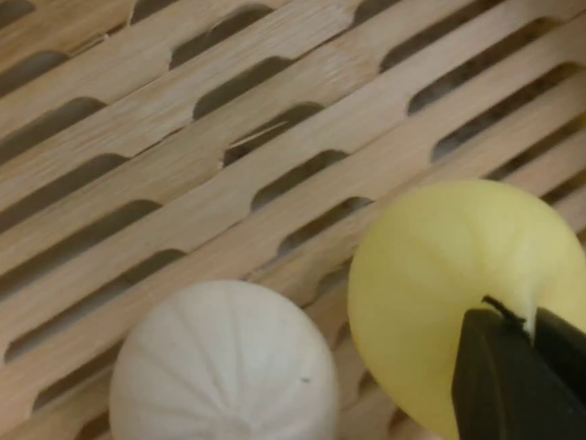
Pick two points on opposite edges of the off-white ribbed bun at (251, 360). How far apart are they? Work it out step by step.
True size ≈ 4.8 cm
Edge pixels: (116, 360), (333, 360)
Size in the image = 333 − 116 = 217 px
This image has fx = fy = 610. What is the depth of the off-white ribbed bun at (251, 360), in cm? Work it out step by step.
Depth = focal length × true size / size in the image = 610 × 4.8 / 217 = 13.5 cm
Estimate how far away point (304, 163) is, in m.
0.163
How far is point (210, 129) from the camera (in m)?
0.159
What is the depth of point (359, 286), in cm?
13.9
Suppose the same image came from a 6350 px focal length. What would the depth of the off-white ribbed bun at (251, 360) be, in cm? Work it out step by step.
Depth = focal length × true size / size in the image = 6350 × 4.8 / 217 = 140.5 cm
